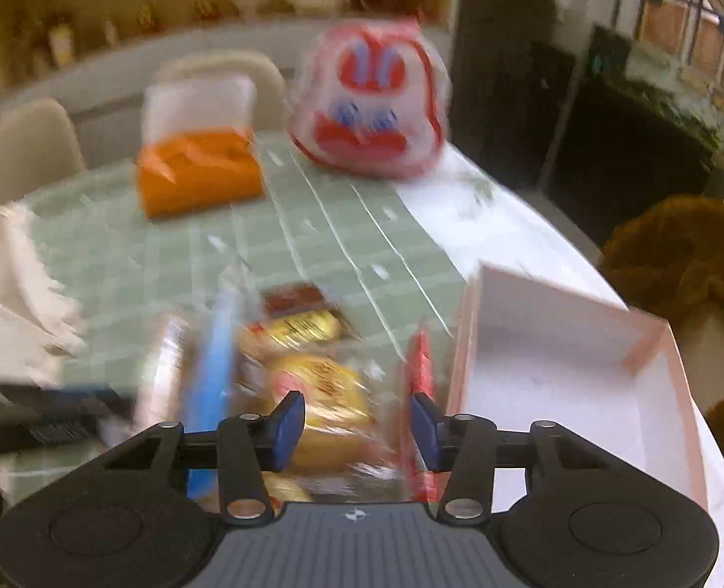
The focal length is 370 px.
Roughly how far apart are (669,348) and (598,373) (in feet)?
0.259

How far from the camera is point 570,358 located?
290mm

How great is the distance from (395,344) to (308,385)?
0.105m

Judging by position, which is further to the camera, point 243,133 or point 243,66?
point 243,66

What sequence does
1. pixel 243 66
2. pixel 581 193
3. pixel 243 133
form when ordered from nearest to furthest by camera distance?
pixel 243 133 < pixel 243 66 < pixel 581 193

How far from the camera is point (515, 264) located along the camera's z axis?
0.377 meters

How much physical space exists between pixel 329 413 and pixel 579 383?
21.8cm

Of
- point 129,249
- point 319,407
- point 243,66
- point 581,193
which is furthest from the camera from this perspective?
point 581,193

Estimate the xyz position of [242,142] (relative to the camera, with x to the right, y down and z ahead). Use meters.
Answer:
(-0.142, -0.185, 0.404)

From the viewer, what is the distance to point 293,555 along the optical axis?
1.71 inches

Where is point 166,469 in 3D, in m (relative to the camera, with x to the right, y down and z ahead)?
(-0.040, 0.036, 0.062)

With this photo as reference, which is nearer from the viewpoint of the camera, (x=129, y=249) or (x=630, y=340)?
(x=630, y=340)

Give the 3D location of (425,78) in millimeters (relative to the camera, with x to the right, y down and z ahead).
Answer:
(80, -270, 402)

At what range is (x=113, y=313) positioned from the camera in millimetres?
291

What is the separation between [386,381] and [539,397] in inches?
4.84

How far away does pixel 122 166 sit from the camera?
447mm

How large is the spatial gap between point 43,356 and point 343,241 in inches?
12.77

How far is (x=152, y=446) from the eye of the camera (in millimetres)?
74

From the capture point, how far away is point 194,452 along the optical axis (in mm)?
78

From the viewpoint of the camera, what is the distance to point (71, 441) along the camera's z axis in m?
0.196

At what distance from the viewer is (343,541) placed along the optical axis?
0.047 meters

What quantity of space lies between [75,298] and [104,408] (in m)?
0.174
